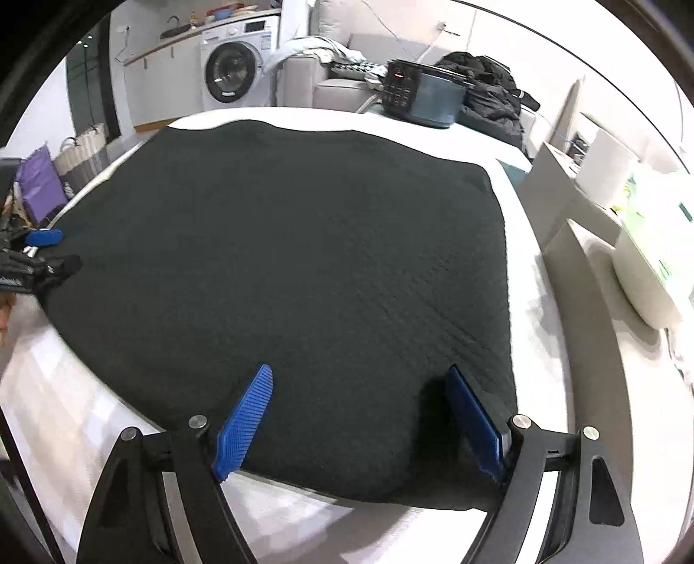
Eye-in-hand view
Please compute the straight-line distance between pixel (x=403, y=373) and pixel (x=368, y=263). Use cm. Round it.
~7 centimetres
nearer the camera? pixel (x=486, y=124) or pixel (x=223, y=193)
pixel (x=223, y=193)
Pixel (x=260, y=337) — depth (cm)? Round it.
~13 centimetres
Please give distance of pixel (x=486, y=124) from pixel (x=223, y=193). Use cm. Round it.
~103 centimetres
Between pixel (x=260, y=337) and pixel (x=579, y=326), what's the distance (cm)? Round it.
~24 centimetres
